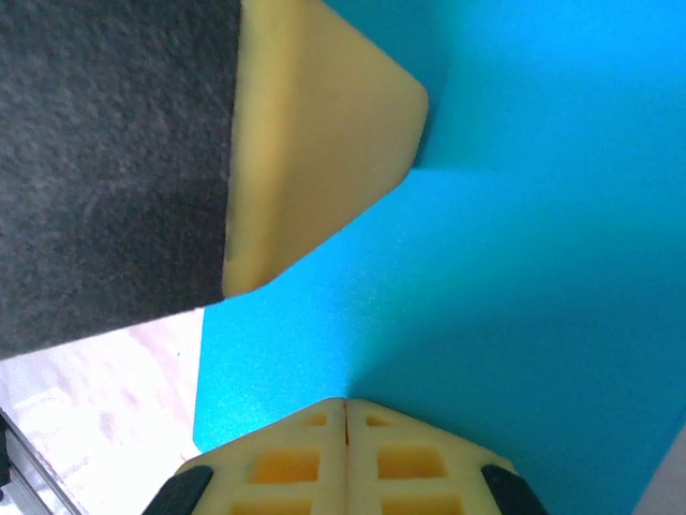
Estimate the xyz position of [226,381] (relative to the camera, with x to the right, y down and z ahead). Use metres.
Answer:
(-0.032, 0.033, 0.117)

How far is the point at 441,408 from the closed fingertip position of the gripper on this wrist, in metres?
0.023

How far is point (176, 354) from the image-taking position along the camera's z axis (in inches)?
5.09

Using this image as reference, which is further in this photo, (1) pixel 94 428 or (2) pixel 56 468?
(2) pixel 56 468

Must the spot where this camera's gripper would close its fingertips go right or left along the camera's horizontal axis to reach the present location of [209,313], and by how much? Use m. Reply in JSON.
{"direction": "left", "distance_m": 0.037}

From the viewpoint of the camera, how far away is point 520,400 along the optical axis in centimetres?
7.2

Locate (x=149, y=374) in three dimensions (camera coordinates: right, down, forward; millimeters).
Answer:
(-65, 38, 141)

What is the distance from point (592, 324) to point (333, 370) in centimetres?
5.2

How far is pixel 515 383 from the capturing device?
7.2cm

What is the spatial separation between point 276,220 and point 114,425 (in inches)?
6.24

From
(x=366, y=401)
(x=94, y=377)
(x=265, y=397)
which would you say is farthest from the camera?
(x=94, y=377)

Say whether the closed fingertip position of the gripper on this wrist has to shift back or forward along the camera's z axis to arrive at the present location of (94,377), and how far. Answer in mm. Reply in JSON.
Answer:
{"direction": "forward", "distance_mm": 72}

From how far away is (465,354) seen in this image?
0.076 metres

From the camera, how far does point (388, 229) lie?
0.079 m

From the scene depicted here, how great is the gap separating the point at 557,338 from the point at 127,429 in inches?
6.20

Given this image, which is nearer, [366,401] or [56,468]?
[366,401]

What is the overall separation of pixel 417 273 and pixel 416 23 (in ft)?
0.139

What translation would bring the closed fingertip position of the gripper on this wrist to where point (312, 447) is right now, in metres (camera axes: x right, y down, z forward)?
(-0.006, -0.004, -0.023)

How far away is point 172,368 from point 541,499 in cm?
10.7

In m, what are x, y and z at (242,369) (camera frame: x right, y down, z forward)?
(-0.027, 0.028, 0.112)

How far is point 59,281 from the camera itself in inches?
1.74

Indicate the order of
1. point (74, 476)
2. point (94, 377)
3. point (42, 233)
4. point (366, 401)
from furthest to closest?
1. point (74, 476)
2. point (94, 377)
3. point (366, 401)
4. point (42, 233)

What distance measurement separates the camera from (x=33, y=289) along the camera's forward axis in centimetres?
4.4

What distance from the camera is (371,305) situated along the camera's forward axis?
0.279 ft

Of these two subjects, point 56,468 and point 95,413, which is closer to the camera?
point 95,413

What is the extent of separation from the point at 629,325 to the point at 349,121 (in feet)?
0.162

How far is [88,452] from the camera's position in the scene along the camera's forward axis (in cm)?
18.6
